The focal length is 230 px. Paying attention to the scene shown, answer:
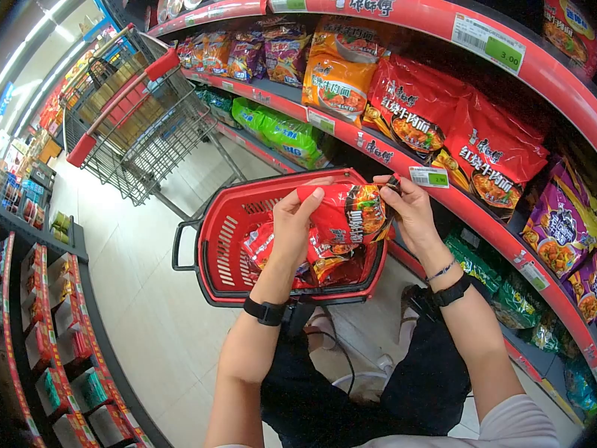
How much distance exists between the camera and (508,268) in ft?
1.214

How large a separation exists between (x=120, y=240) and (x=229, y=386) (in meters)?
1.304

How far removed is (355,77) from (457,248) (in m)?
0.448

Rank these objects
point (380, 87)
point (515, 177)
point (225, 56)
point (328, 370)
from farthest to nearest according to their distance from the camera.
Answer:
point (328, 370) → point (225, 56) → point (380, 87) → point (515, 177)

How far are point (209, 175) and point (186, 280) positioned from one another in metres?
0.545

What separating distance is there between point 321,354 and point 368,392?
257 millimetres

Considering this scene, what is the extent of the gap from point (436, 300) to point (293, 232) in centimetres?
24.2

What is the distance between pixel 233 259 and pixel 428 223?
0.564 meters

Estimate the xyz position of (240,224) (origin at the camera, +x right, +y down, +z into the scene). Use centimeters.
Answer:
(-18.5, 0.1, 72.4)

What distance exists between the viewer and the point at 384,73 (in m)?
0.334

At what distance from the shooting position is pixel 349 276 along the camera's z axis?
24.59 inches

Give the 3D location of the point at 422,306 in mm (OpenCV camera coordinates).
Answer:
(195, 131, 309)

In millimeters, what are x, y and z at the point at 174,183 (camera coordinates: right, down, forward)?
(-672, -221, 1102)

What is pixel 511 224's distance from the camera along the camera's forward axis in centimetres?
27.6

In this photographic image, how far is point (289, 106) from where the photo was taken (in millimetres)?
537

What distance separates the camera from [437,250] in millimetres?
289

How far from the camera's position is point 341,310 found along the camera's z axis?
747 millimetres

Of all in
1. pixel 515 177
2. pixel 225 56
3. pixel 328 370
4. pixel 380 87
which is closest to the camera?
pixel 515 177

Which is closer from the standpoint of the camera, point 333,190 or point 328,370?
point 333,190

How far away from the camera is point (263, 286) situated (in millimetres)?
318

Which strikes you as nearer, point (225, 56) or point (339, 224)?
point (339, 224)

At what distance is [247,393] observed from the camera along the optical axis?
0.897ft

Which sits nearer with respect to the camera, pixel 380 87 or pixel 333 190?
pixel 333 190
